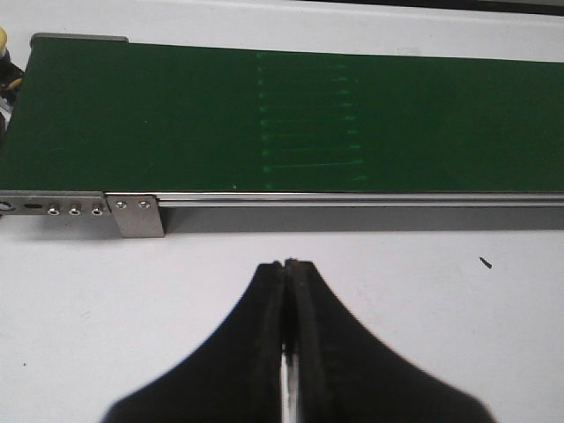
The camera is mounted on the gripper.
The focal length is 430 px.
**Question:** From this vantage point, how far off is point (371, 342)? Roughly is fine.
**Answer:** 8 centimetres

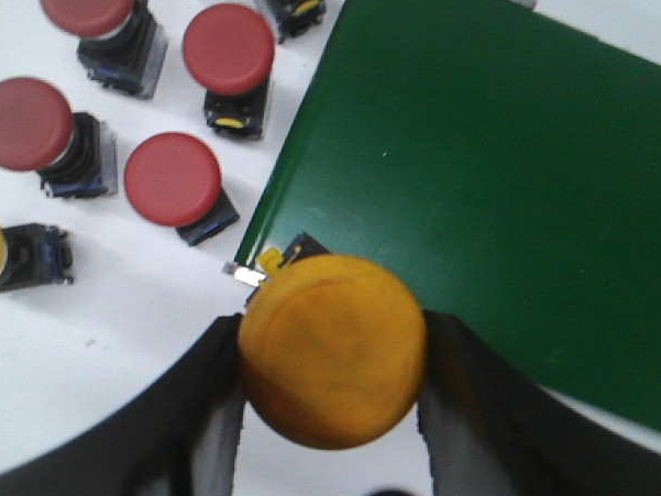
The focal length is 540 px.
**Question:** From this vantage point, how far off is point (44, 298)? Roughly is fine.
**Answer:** 28 centimetres

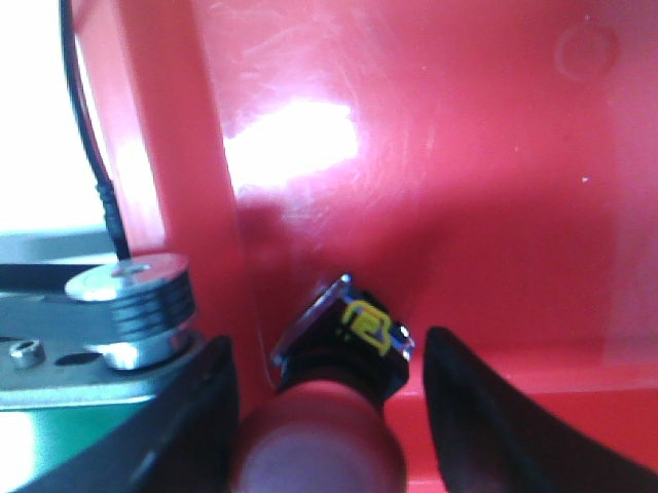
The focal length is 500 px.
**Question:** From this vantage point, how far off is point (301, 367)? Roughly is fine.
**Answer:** 13 centimetres

